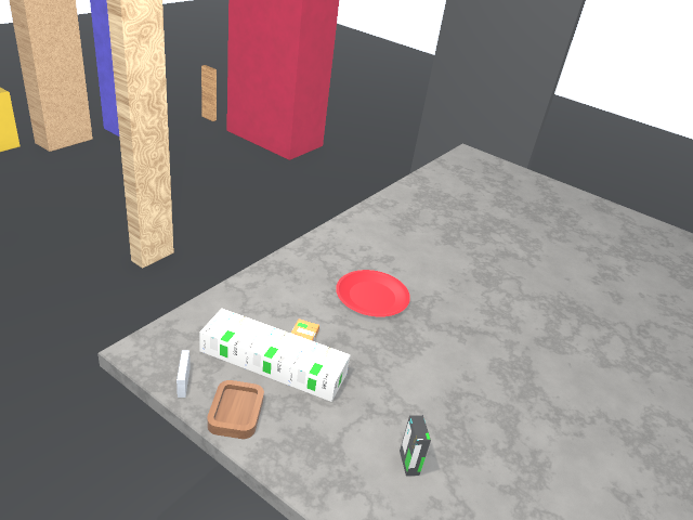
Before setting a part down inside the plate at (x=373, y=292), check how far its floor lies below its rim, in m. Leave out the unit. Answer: 0.008
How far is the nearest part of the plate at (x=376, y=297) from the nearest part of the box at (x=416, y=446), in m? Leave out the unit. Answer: 0.258
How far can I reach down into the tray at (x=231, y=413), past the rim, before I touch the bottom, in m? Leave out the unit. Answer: 0.009
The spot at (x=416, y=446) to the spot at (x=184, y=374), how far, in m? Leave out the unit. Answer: 0.322
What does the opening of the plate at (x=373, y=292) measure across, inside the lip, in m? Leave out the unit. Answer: 0.121
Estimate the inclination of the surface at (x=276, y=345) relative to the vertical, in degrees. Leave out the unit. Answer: 90
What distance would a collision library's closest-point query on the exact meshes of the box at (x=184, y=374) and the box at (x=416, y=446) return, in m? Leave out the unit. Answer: 0.298
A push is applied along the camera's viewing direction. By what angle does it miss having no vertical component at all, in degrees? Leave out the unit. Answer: 35
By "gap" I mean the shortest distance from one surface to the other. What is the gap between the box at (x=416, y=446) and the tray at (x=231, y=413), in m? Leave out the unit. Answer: 0.192
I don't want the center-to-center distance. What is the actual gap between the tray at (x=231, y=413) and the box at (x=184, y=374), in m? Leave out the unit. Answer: 0.041
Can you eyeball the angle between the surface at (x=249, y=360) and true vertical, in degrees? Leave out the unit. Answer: 0
